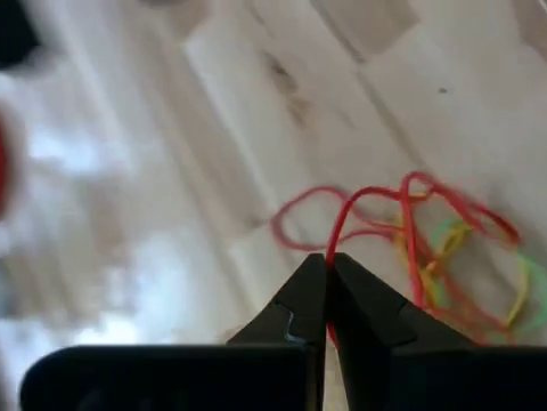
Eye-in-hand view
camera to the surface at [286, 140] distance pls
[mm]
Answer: ~234 mm
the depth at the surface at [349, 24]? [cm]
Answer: ~21.0 cm
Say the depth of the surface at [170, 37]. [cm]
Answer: ~28.2 cm
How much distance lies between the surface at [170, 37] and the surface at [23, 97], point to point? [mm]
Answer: ~202 mm
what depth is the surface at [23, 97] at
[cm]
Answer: ~38.5 cm
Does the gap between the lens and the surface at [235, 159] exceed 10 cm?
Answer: Yes
